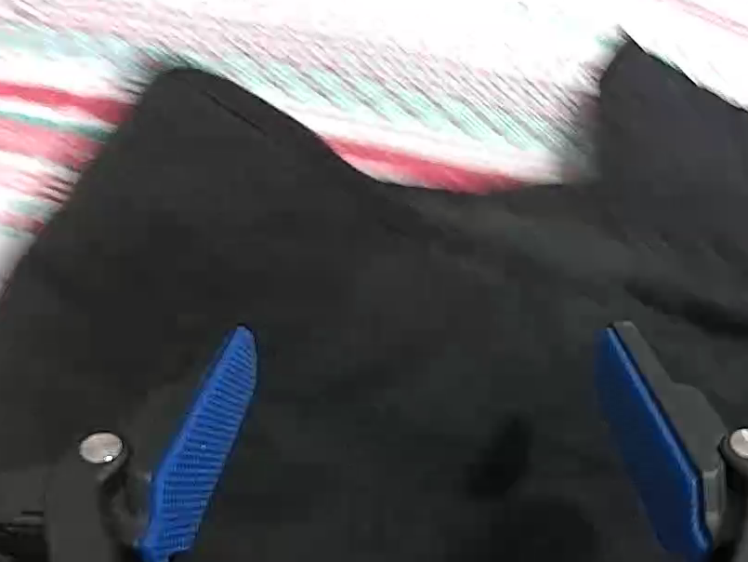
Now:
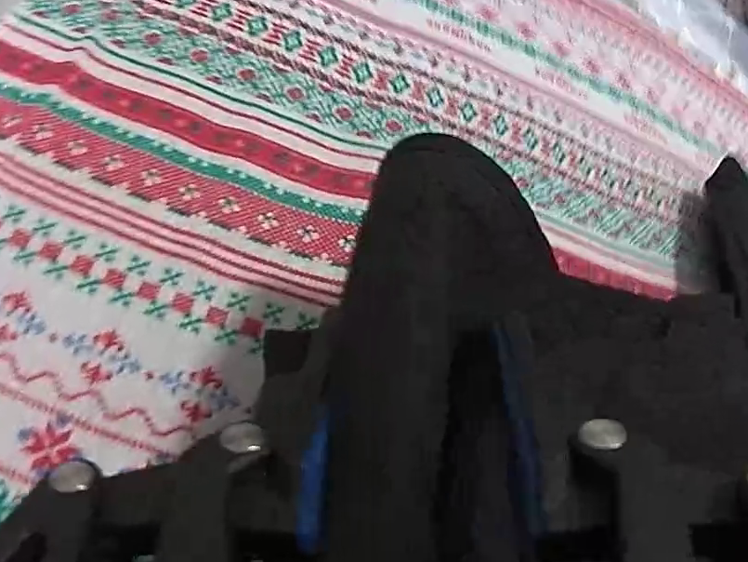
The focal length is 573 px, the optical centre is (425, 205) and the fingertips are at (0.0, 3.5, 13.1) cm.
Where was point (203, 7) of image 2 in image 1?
[83, 12]
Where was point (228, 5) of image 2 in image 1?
[104, 6]
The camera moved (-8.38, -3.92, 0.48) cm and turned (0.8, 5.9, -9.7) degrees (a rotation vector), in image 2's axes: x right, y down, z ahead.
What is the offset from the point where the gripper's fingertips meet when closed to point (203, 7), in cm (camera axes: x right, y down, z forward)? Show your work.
Match in image 1: (83, 12)
Lens distortion: too large to triangulate
Depth by eye ≈ 22.2 cm
Right of the camera ≈ -9.5 cm
Down from the camera ≈ -8.4 cm
From the fingertips = (right, down, depth) - fingertips = (-9.5, -8.4, 22.2) - (0.0, 3.5, 13.1) = (-9.5, -11.9, 9.1) cm
Between the fingers? no
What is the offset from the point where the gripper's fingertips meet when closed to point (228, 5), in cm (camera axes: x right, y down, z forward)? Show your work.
Match in image 1: (104, 6)
Lens distortion: too large to triangulate
Depth by eye ≈ 23.0 cm
Right of the camera ≈ -8.7 cm
Down from the camera ≈ -8.8 cm
From the fingertips = (right, down, depth) - fingertips = (-8.7, -8.8, 23.0) - (0.0, 3.5, 13.1) = (-8.7, -12.3, 9.9) cm
Between the fingers? no
